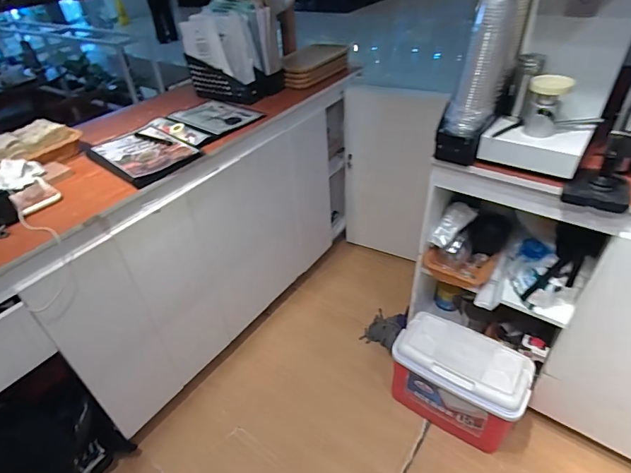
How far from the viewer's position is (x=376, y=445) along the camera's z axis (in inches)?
55.57

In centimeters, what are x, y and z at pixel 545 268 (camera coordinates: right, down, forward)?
(67.9, 9.5, 122.7)

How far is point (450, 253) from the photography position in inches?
53.09

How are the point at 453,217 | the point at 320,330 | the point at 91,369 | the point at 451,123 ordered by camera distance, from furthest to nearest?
the point at 320,330, the point at 453,217, the point at 91,369, the point at 451,123

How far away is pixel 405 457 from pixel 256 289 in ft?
2.77

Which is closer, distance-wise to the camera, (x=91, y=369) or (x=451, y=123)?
(x=451, y=123)

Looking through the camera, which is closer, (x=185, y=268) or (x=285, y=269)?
(x=185, y=268)

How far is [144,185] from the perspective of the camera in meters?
1.08

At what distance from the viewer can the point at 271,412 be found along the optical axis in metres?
1.54

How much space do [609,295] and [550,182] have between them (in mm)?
354

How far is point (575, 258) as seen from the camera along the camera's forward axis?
3.849ft

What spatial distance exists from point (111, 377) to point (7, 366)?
36.0cm

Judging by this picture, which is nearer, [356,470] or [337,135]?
[356,470]

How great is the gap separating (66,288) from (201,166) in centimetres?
51.2

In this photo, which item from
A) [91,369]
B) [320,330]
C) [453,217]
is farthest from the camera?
[320,330]

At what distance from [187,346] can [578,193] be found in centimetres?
132.3

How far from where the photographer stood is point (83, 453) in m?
1.23

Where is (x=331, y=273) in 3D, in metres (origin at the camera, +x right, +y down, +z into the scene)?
(0.081, 0.199, 2.141)

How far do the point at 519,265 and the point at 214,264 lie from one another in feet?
3.40

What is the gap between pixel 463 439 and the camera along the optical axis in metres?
1.36

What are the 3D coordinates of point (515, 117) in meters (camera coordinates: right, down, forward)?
(0.513, -0.309, 1.060)

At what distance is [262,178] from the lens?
1.50 meters

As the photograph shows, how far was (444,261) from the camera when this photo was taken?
134.9 cm
